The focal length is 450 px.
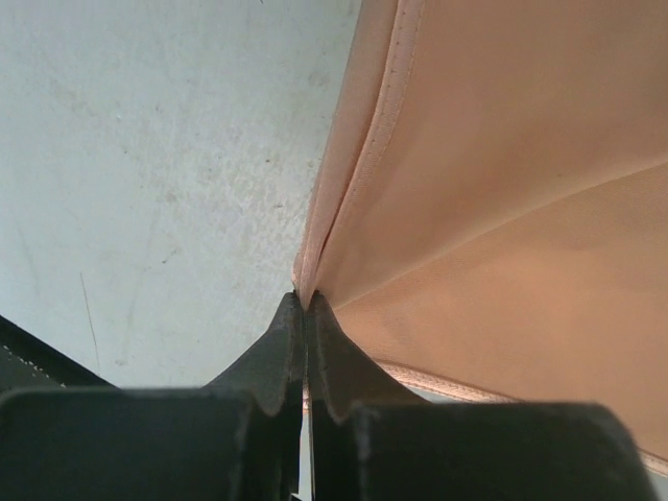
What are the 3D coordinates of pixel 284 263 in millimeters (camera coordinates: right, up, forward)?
(-23, -6, 206)

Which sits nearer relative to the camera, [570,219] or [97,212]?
[570,219]

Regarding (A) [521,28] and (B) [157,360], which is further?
(B) [157,360]

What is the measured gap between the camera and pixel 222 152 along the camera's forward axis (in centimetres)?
19.1

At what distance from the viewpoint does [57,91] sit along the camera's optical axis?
201 mm

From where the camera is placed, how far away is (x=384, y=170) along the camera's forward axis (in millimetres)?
167

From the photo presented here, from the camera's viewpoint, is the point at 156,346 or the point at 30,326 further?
the point at 30,326

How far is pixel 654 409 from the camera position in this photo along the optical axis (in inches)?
7.19

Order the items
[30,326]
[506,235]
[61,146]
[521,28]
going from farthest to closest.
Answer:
1. [30,326]
2. [61,146]
3. [506,235]
4. [521,28]

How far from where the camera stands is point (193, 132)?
191mm

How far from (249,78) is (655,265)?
162mm

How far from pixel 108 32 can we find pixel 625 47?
0.622 ft

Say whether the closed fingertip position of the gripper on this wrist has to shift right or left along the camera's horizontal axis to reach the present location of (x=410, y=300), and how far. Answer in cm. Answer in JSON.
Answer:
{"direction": "right", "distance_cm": 4.2}

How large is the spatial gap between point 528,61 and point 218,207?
13.4cm

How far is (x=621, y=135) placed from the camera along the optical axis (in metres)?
0.147

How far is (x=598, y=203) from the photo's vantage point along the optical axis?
0.158 metres

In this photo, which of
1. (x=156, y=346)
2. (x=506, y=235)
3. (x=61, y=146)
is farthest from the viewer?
(x=156, y=346)

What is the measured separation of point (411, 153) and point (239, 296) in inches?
4.35

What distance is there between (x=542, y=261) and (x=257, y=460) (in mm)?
157

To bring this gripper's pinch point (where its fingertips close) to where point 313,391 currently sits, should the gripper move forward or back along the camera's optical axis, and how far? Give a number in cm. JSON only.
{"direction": "back", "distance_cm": 7.3}

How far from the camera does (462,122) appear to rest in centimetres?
15.7

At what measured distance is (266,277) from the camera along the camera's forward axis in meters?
0.212

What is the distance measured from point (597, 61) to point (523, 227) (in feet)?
0.188

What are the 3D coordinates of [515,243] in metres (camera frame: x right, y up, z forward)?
(0.067, 0.002, 0.171)

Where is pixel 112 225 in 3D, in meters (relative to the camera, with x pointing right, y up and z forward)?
(-0.114, 0.013, 0.225)

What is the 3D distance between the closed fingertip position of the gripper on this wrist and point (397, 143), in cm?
6.6

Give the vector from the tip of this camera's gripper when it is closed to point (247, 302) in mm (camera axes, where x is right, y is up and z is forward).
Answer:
(-33, -9, 72)
